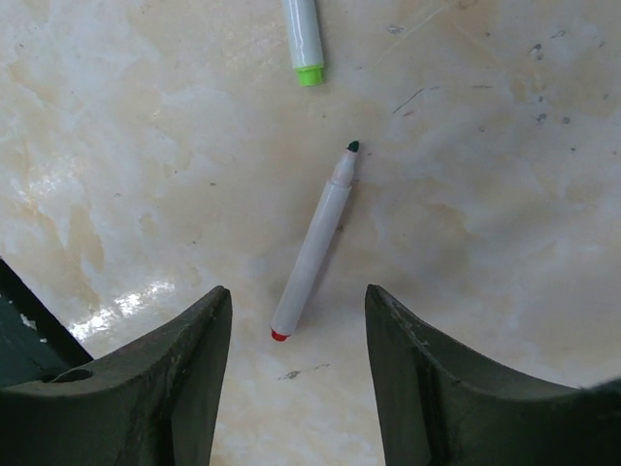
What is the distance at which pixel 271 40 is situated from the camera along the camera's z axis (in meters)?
0.135

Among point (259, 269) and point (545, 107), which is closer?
point (545, 107)

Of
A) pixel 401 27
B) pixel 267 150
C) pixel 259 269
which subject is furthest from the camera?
pixel 259 269

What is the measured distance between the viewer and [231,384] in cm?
19.7

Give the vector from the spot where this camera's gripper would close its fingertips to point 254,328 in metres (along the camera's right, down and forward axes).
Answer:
(-0.020, 0.020, 0.033)

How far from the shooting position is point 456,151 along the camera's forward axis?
0.465 feet

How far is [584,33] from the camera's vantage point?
4.86 inches

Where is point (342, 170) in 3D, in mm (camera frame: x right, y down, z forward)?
(11, -22, 145)

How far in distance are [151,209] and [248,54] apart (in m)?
0.070

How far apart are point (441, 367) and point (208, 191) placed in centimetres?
11.0

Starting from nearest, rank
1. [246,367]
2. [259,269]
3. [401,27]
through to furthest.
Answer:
[401,27], [259,269], [246,367]

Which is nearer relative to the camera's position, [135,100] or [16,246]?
[135,100]

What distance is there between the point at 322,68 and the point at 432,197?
0.191ft

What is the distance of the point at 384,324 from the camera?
112 millimetres

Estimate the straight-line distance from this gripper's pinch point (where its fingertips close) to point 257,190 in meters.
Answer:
0.041

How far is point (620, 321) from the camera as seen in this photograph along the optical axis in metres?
0.160

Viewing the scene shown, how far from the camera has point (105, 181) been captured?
0.162m

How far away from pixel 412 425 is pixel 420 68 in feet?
0.342

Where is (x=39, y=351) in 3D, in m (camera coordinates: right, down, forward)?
(-0.131, 0.057, 0.200)

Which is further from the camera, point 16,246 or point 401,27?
point 16,246

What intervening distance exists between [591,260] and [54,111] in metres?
0.204

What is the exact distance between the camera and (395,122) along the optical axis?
0.140 meters

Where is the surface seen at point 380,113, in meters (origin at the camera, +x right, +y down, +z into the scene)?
(0.023, -0.040, 0.140)

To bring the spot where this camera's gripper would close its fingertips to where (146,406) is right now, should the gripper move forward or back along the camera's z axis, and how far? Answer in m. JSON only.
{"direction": "back", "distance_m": 0.082}

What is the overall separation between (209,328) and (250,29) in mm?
94

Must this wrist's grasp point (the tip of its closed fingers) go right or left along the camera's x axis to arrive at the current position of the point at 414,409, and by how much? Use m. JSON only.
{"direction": "right", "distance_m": 0.025}

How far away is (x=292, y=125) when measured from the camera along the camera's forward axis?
14.5cm
